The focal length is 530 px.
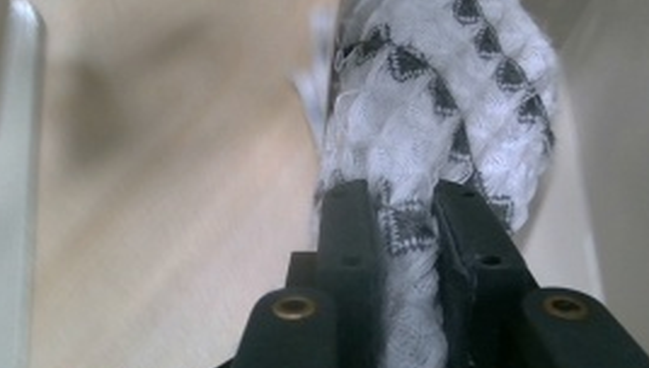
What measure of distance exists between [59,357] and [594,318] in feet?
0.406

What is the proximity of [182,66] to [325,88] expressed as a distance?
0.050 metres

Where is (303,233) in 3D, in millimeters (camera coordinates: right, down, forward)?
(-6, 15, 154)

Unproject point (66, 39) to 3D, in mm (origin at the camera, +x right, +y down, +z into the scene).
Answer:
(-88, -50, 184)

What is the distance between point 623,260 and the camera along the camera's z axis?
0.478 feet

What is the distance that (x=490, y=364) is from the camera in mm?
75

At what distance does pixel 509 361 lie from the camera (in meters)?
0.074

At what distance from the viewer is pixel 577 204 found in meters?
0.165

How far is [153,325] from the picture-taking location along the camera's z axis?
0.453 ft

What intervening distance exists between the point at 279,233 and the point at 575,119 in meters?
0.109

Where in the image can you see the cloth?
[444,47]

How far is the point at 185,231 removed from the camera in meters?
0.152

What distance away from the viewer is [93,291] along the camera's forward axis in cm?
14.1

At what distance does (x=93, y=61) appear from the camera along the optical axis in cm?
18.1

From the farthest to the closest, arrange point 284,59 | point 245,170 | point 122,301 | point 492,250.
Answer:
point 284,59, point 245,170, point 122,301, point 492,250

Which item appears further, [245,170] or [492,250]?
[245,170]

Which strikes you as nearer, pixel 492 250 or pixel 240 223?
pixel 492 250
